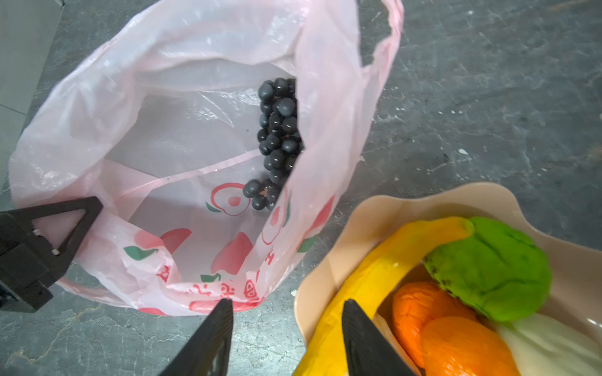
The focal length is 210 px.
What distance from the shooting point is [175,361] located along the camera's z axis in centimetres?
6.1

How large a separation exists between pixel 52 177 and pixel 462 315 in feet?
1.21

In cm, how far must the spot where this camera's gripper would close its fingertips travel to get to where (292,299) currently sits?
16.5

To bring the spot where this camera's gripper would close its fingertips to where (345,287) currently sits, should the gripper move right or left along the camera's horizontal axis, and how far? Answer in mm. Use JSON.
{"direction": "right", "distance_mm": 54}

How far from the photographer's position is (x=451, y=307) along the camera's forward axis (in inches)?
6.50

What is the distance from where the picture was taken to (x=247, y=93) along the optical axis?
0.30 m

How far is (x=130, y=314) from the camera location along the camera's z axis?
0.28 m

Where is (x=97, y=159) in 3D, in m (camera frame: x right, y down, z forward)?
(-0.191, -0.027, 0.213)

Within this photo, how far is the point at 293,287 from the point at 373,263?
0.336 ft

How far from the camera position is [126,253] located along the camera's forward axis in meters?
0.20

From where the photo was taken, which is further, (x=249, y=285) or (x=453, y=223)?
(x=249, y=285)

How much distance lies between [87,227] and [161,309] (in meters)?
0.12

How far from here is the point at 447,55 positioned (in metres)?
0.27

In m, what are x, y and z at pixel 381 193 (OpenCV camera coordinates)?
(0.110, 0.006, 0.248)

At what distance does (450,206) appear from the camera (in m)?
0.18

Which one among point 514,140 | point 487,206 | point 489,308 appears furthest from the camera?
point 514,140

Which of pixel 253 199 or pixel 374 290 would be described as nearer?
pixel 374 290

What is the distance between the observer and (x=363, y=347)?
2.79 inches

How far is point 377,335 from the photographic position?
69 mm

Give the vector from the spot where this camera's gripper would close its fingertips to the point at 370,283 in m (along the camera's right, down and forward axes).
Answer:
(0.072, 0.027, 0.088)

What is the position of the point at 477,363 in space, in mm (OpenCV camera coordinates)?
(114, 98, 126)

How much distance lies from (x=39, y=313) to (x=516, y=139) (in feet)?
2.16

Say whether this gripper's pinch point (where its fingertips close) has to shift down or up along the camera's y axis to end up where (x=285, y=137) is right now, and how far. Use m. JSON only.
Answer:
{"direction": "up", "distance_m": 0.104}

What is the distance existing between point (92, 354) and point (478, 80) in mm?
587

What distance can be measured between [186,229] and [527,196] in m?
0.39

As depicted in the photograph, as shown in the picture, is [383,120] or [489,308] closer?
[489,308]

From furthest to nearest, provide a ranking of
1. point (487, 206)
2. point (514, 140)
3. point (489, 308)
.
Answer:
point (514, 140)
point (487, 206)
point (489, 308)
